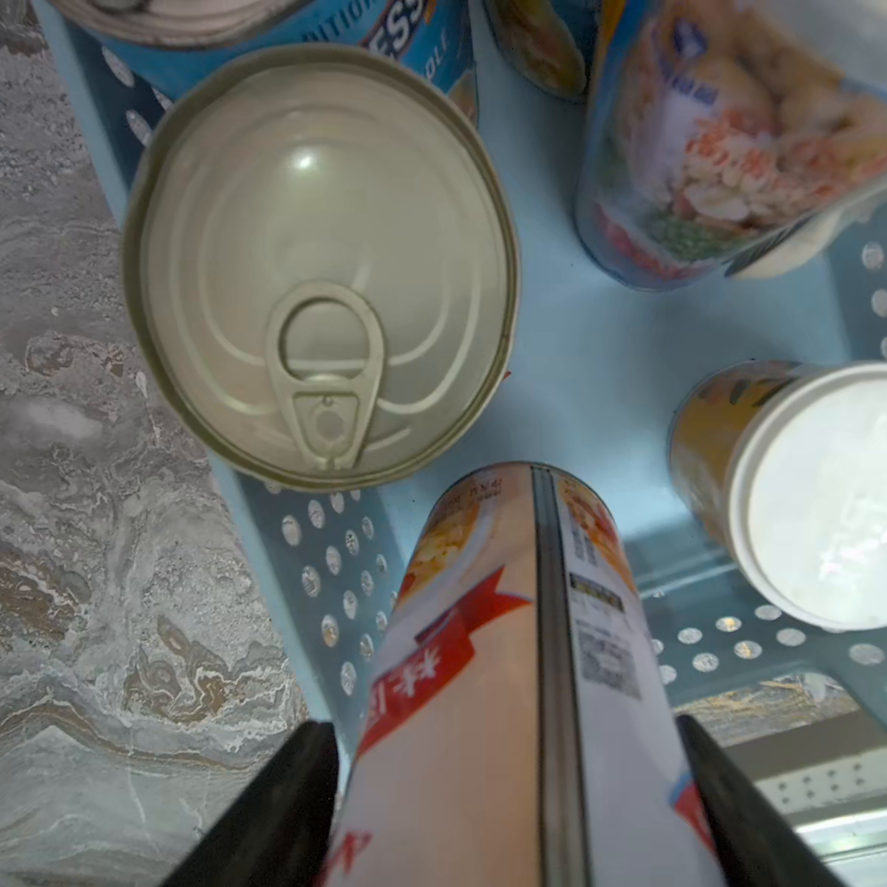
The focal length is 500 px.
**how much to move the arm left or right and up or down so it lines up with the white-lidded can @ [841, 472]**
Right by 0.085 metres, up by 0.028 metres

**Along the gripper's forward direction, how far do the fingertips have left to the white-lidded can @ [841, 472]?**
0.045 metres

